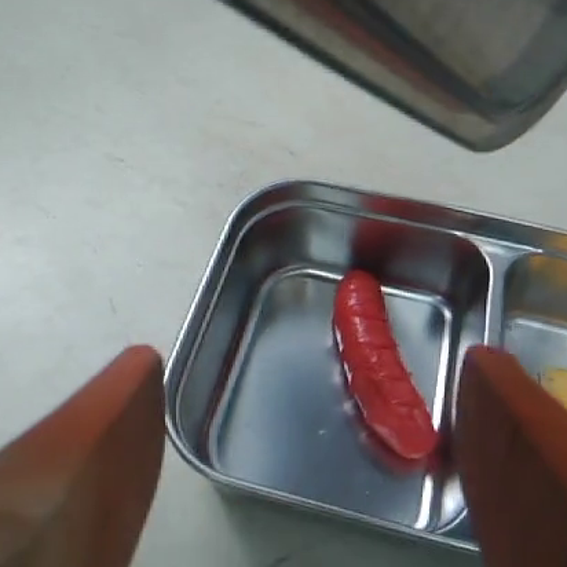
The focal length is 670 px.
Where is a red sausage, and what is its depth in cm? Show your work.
Location: (394, 409)
Opposite edges: (343, 281), (411, 459)
Size in the image = sqrt((411 - 343)**2 + (459 - 281)**2) = 191 px
True size ~ 9.0 cm
Depth = focal length * true size / size in the image = 670 * 9.0 / 191 = 31.6 cm
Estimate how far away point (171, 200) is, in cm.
40.3
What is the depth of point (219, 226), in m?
0.393
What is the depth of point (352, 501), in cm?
30.7
